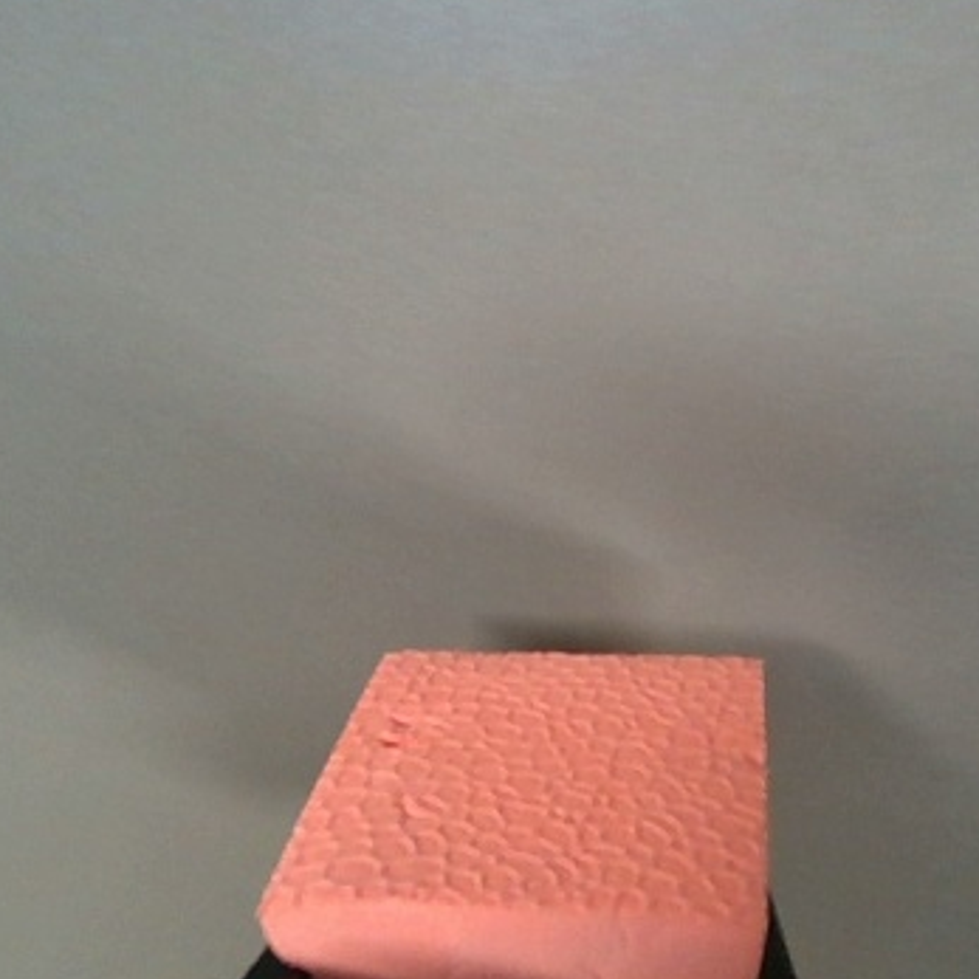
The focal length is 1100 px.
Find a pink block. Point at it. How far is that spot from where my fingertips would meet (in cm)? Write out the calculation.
Where the fingertips would meet: pixel (538, 970), depth ≈ 16.4 cm
Pink block: pixel (520, 884), depth ≈ 12.4 cm
Forward = object depth − fingertip depth = 12.4 − 16.4 = -4.0 cm
Right of the fingertips ≈ 0.1 cm
Down from the fingertips ≈ -2.5 cm
Straight-line distance = √(forward² + right² + down²) = √((-4.0)² + 0.1² + (-2.5)²) = 4.7 cm
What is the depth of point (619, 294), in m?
0.19
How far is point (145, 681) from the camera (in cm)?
22.7
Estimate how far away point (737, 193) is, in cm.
17.9
